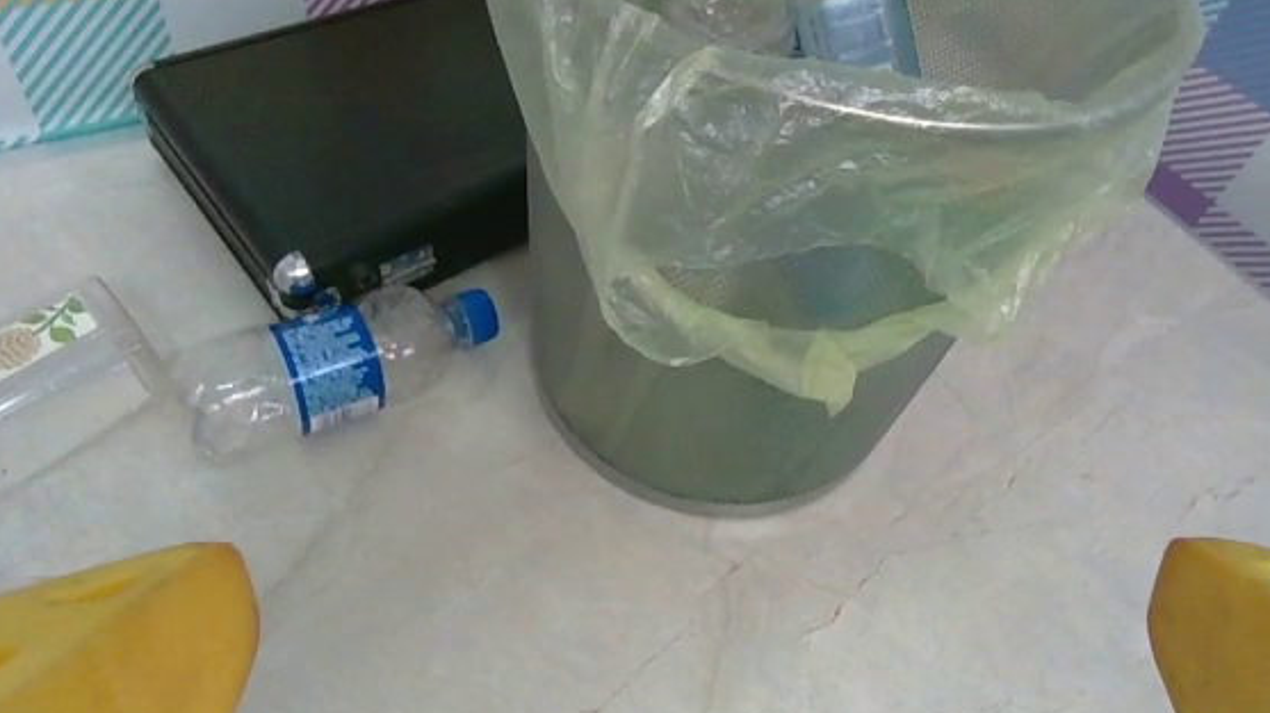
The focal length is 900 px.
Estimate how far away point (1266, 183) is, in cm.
72.1
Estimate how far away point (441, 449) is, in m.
0.462
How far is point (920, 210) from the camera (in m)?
0.272
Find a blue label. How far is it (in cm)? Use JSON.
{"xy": [329, 351], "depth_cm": 42.7}
